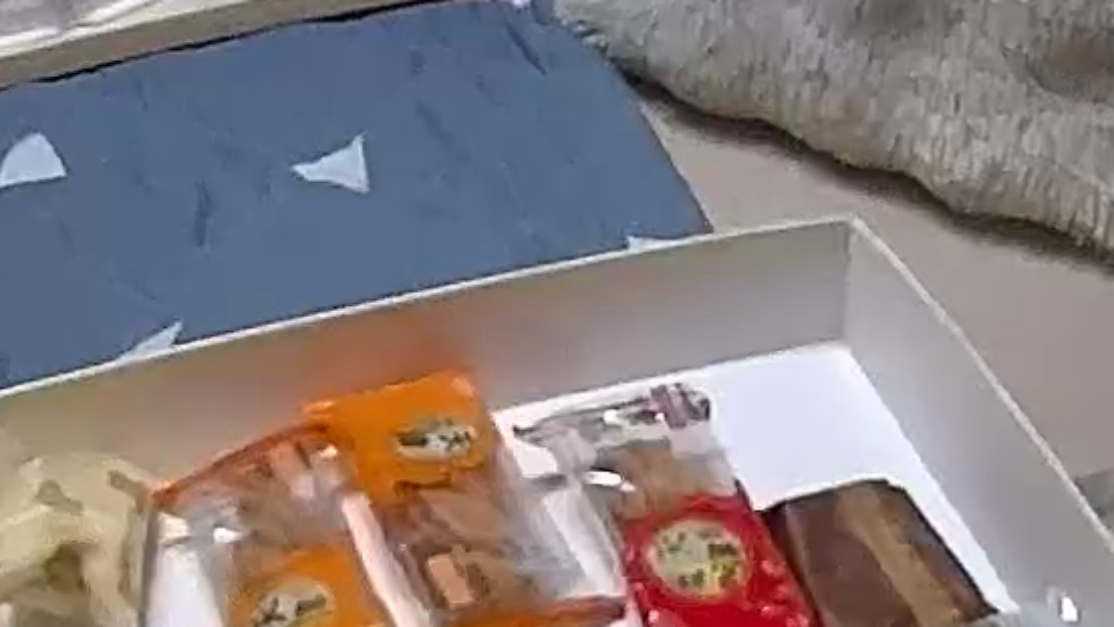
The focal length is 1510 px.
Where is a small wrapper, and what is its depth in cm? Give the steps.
Pixel: (57, 535)
Edges: (21, 603), (59, 455)
Apparent size = sqrt((59 - 21)**2 + (603 - 455)**2) = 153 px
Actual size ~ 4.8 cm
Depth = focal length * actual size / apparent size = 1510 * 4.8 / 153 = 47.4 cm
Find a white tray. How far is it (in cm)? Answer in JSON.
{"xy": [830, 363], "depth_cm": 53.4}
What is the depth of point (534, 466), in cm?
49.9
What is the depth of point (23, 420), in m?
0.48
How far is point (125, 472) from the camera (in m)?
0.48
